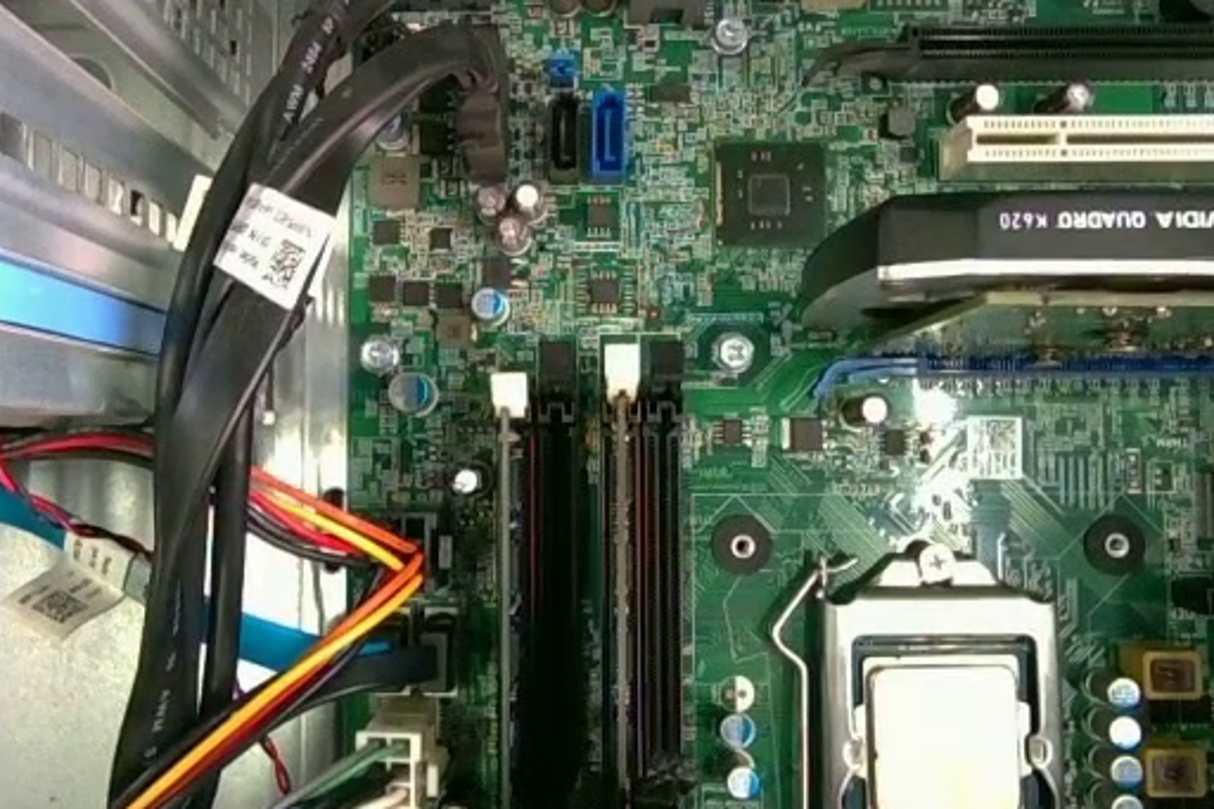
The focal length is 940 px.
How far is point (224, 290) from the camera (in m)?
0.126
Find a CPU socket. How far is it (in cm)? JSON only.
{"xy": [940, 781], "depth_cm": 18.0}
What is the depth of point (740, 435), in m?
0.189
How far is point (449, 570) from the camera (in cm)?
18.7
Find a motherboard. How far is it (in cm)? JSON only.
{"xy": [831, 432], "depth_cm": 19.0}
